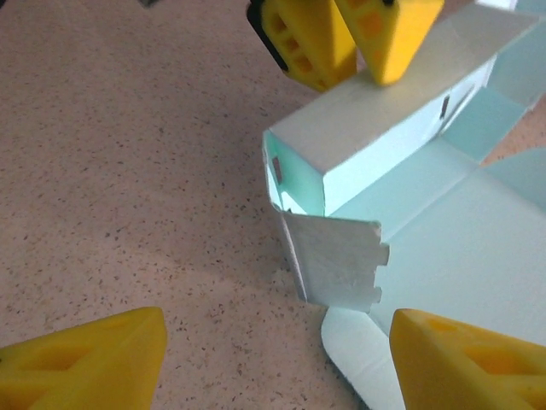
what is distance of the point at (144, 187) to the camera
No need to be exact.
Answer: 11 inches
How far is the point at (203, 361) from where the picture was taken? No need to be exact.
Answer: 8 inches
Would the point at (509, 291) be farther from the viewpoint than the point at (421, 210)? Answer yes or no.
Answer: no
Which one is farther, camera-wise: the point at (300, 389) or the point at (172, 188)?
Answer: the point at (172, 188)
